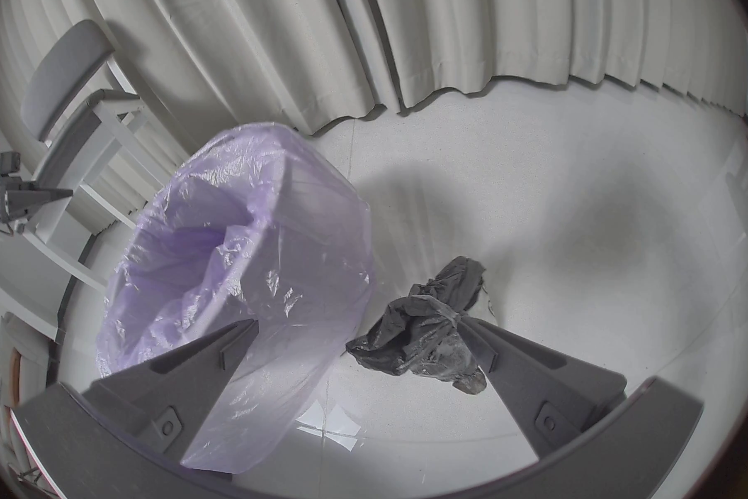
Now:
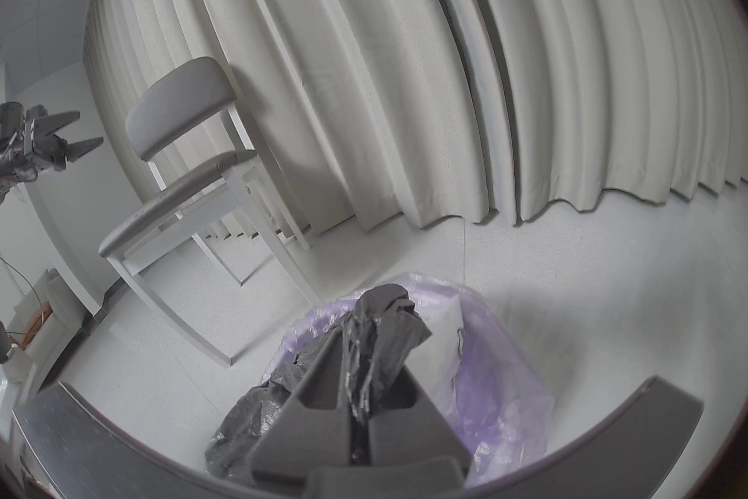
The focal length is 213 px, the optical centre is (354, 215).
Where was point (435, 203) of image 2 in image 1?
[321, 107]
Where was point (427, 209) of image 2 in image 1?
[313, 114]
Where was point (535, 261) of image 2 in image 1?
[418, 141]
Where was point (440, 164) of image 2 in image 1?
[317, 66]
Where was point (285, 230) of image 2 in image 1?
hidden
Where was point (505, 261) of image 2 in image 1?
[389, 146]
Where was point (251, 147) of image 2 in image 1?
[133, 92]
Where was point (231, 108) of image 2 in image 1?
[111, 61]
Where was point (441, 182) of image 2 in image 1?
[321, 84]
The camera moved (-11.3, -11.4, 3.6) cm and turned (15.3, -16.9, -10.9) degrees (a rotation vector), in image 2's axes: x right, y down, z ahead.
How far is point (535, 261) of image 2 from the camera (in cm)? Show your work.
In image 1: (418, 141)
Lens distortion: too large to triangulate
Estimated depth ≈ 40.0 cm
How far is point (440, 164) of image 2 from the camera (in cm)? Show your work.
In image 1: (317, 66)
Lens distortion: too large to triangulate
Estimated depth ≈ 56.2 cm
